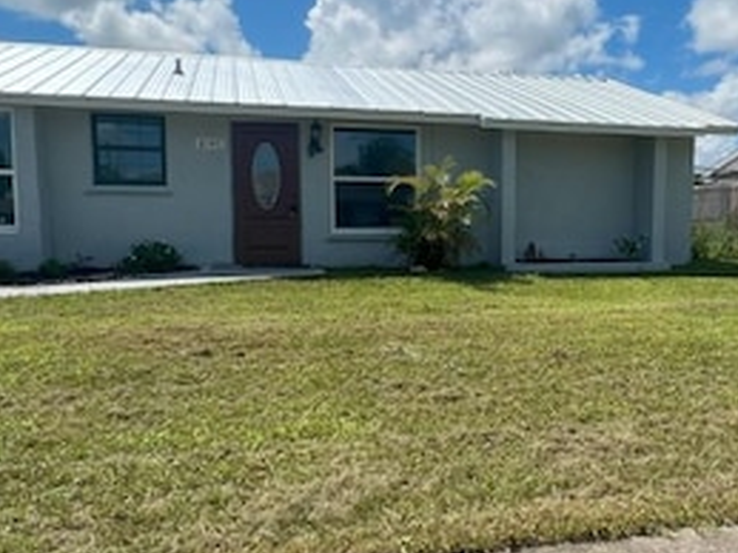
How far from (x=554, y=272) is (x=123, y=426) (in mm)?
9057

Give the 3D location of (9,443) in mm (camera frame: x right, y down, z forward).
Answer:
(-1933, 920, 4730)

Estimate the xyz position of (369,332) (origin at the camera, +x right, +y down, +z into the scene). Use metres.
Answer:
(0.03, 0.52, 7.59)

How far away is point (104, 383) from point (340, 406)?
1.72m

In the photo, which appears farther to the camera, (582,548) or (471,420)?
(471,420)

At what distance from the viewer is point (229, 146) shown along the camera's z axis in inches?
500

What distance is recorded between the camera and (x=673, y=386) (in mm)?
5711

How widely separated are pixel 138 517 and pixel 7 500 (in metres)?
0.68

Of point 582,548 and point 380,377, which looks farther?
point 380,377

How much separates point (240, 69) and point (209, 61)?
0.91 meters

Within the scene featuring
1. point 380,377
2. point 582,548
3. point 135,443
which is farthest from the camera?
point 380,377

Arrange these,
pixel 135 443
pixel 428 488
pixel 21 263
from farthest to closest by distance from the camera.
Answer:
pixel 21 263
pixel 135 443
pixel 428 488

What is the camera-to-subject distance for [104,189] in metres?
12.4

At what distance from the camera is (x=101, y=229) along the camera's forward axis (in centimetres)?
1249

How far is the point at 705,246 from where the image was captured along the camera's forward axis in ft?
53.1

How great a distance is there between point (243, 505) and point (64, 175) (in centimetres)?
963

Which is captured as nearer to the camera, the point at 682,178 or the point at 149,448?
the point at 149,448

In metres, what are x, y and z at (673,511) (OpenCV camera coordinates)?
(1.37, 1.06, 3.59)

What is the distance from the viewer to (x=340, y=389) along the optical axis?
18.8 ft

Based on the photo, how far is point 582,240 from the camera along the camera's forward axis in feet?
47.1

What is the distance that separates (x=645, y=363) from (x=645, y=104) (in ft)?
33.7

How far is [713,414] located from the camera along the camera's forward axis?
5029 mm

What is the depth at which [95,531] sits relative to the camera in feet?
11.7
